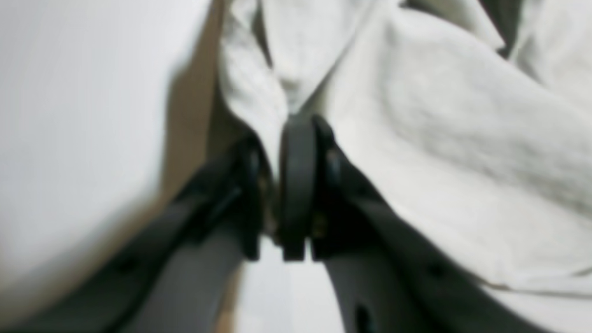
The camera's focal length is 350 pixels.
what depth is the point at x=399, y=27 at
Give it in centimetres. Maybe 14 centimetres.
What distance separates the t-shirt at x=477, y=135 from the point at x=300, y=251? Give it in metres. approx 0.11 metres
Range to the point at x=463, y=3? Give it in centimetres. Roughly 15 centimetres from the viewpoint.
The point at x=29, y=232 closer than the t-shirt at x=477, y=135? yep
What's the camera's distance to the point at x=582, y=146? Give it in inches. Close to 7 inches.
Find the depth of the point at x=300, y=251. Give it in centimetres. The point at x=300, y=251 sits about 10 centimetres away.
